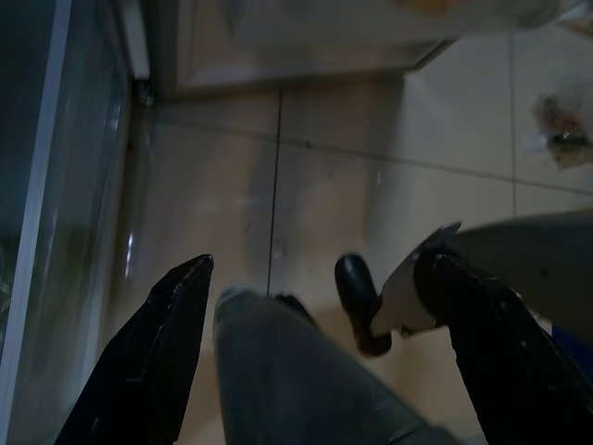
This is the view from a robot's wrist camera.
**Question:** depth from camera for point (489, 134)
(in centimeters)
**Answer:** The camera is 84 centimeters from point (489, 134).

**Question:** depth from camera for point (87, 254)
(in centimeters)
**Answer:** The camera is 43 centimeters from point (87, 254).

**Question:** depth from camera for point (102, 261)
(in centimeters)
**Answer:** The camera is 50 centimeters from point (102, 261).

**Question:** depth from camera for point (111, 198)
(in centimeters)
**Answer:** The camera is 52 centimeters from point (111, 198).

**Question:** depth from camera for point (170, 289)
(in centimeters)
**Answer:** The camera is 9 centimeters from point (170, 289).

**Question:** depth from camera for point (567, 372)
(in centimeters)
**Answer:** The camera is 7 centimeters from point (567, 372).

